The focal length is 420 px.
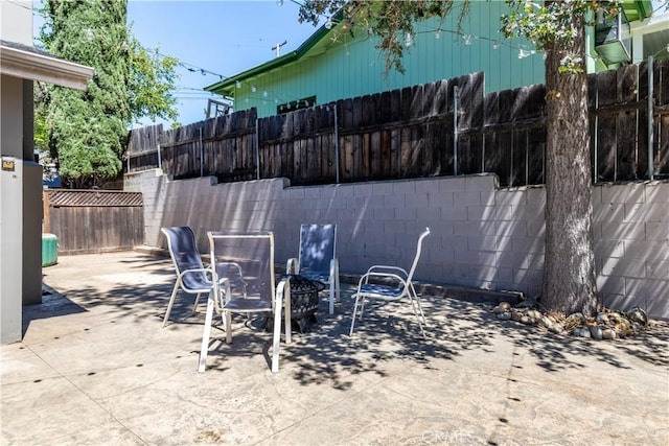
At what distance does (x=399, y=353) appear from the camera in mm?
3402

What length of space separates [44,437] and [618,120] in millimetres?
5564

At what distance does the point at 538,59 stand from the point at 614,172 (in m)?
3.10

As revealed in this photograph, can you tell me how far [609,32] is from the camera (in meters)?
6.60

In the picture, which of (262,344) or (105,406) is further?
(262,344)

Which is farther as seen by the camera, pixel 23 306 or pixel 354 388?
pixel 23 306

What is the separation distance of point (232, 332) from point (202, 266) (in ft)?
2.78

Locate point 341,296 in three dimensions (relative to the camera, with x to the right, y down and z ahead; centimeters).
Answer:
(9, 98, 563)

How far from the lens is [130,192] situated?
37.3 feet

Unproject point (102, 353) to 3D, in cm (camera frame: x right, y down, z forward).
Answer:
(-188, 106, 340)

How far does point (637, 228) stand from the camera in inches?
169

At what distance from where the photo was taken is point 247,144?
8.59 m

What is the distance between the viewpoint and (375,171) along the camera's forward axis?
21.6ft

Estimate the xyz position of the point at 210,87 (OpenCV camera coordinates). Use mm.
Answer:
(-3824, -4195, 12938)

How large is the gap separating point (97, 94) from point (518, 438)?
1306 cm

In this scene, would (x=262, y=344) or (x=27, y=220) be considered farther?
(x=27, y=220)

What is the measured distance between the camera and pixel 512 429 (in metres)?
2.20

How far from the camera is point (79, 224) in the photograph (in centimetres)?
1052

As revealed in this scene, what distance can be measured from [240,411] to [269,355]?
911mm

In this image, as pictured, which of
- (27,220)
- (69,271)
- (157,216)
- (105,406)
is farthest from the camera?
(157,216)

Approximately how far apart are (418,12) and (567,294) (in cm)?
323

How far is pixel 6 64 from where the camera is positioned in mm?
3355

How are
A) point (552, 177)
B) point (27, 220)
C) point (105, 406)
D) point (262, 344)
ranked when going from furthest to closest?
point (27, 220), point (552, 177), point (262, 344), point (105, 406)
